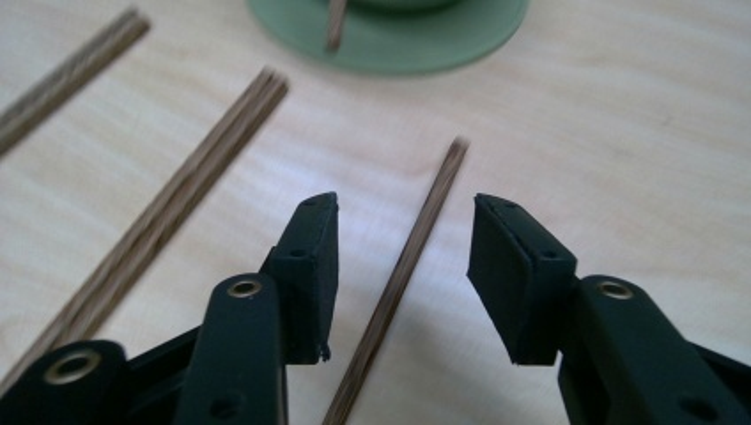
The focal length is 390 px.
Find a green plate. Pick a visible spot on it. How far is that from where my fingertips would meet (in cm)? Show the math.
Where the fingertips would meet: at (405, 234), depth: about 11.2 cm
Green plate: at (443, 39), depth: about 19.1 cm
Forward = object depth - fingertip depth = 19.1 - 11.2 = 7.9 cm
Right of the fingertips: about 2.5 cm
Down from the fingertips: about -9.2 cm
Total distance = sqrt(forward^2 + right^2 + down^2) = sqrt(7.9^2 + 2.5^2 + (-9.2)^2) = 12.4 cm
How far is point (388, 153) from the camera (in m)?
0.17
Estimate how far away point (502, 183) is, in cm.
16.0
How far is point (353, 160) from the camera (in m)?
0.16
